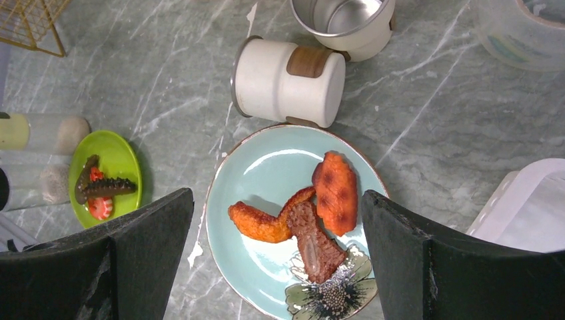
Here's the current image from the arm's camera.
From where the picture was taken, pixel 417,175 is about 26 centimeters away.
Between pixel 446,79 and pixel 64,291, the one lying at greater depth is pixel 446,79.
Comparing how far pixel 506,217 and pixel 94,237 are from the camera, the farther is pixel 506,217.
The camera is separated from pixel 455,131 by 25 centimeters.
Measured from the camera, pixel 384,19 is 22 centimeters away.
